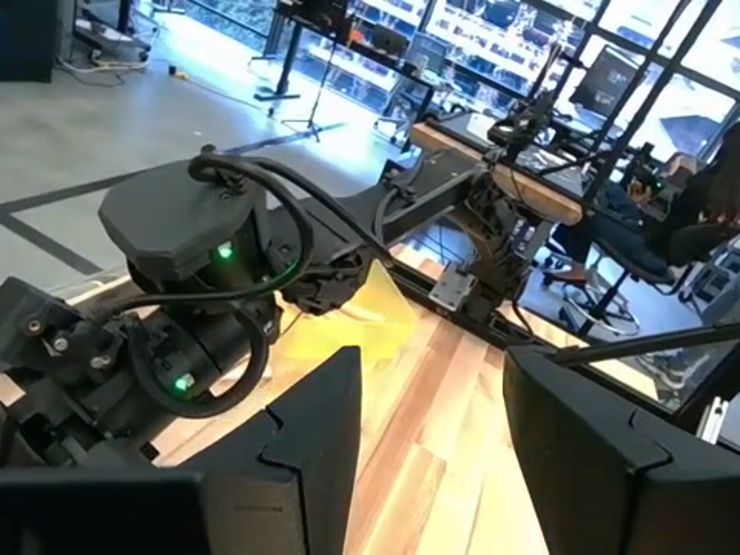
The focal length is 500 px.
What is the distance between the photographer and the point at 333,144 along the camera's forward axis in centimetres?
427.2

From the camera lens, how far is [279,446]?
6.4 cm

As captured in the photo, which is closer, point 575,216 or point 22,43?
point 575,216

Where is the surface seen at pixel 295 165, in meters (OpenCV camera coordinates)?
(-0.522, -0.784, 3.530)

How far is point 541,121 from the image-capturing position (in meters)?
2.101

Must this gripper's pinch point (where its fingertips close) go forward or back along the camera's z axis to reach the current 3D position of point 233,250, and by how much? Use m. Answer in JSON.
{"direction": "forward", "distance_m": 0.152}

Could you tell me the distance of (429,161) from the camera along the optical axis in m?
0.446

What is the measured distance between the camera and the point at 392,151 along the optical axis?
15.229 ft

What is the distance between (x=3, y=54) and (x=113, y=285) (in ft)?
10.196

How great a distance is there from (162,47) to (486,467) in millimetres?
5017

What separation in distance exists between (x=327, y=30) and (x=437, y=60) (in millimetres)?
971

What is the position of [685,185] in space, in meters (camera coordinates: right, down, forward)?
(1.383, -0.403, 2.132)

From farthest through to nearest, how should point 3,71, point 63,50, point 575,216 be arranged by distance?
point 63,50, point 3,71, point 575,216

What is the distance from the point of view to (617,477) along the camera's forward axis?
0.201 ft

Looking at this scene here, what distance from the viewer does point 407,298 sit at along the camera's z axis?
857mm

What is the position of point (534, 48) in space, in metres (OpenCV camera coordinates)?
(1.341, -1.870, 4.030)

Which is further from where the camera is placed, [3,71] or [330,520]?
[3,71]

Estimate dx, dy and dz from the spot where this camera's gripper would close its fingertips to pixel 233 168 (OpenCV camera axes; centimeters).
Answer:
(-8.3, -7.5, 14.6)

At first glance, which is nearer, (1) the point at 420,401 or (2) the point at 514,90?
(1) the point at 420,401

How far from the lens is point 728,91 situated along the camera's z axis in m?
3.952

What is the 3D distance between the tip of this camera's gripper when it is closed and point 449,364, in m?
0.633

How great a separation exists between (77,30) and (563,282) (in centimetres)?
388.6

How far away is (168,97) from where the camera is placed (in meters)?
3.731

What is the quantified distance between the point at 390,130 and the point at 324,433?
490.7 cm

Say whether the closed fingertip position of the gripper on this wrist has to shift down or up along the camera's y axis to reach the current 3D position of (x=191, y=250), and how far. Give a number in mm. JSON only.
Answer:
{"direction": "up", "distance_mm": 33}

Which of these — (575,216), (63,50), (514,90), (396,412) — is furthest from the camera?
(514,90)

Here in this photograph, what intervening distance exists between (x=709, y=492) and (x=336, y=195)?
3.382m
